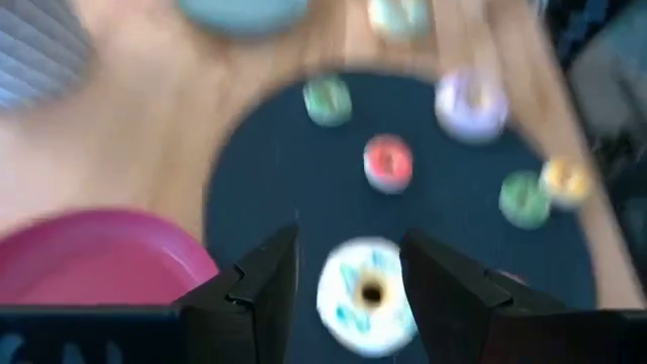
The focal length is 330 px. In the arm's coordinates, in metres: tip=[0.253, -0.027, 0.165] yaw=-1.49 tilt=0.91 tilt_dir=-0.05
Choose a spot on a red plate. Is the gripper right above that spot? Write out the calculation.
Red plate: pixel (93, 257)
Going straight down, the gripper lands at: (305, 322)
Offset right in the image: about -0.163 m
Offset up in the image: about 0.040 m
Image right, in the arm's axes = (cos(yaw), sin(yaw)) = (cos(-1.49), sin(-1.49)) = (0.081, -0.997)
Image up, in the arm's axes = (-sin(yaw), cos(yaw)) = (0.997, 0.081)
Move = offset right * image right + offset up * image up = -0.163 * (0.081, -0.997) + 0.040 * (0.997, 0.081) = (0.027, 0.166) m
New position = tip + move = (0.253, -0.027) + (0.027, 0.166) = (0.280, 0.139) m
Length of the move = sqrt(0.027^2 + 0.166^2) = 0.168 m
Lined up (within 0.02 m)? 0.168 >= 0.02, so no
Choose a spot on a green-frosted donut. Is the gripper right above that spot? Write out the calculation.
Green-frosted donut: pixel (524, 200)
Going straight down, the gripper lands at: (305, 322)
Offset right in the image: about 0.216 m
Offset up in the image: about 0.118 m
Image right, in the arm's axes = (cos(yaw), sin(yaw)) = (cos(-1.49), sin(-1.49)) = (0.081, -0.997)
Image up, in the arm's axes = (-sin(yaw), cos(yaw)) = (0.997, 0.081)
Move = offset right * image right + offset up * image up = 0.216 * (0.081, -0.997) + 0.118 * (0.997, 0.081) = (0.135, -0.206) m
New position = tip + move = (0.253, -0.027) + (0.135, -0.206) = (0.388, -0.233) m
Length of the move = sqrt(0.135^2 + (-0.206)^2) = 0.246 m
Lined up (within 0.02 m)? 0.246 >= 0.02, so no
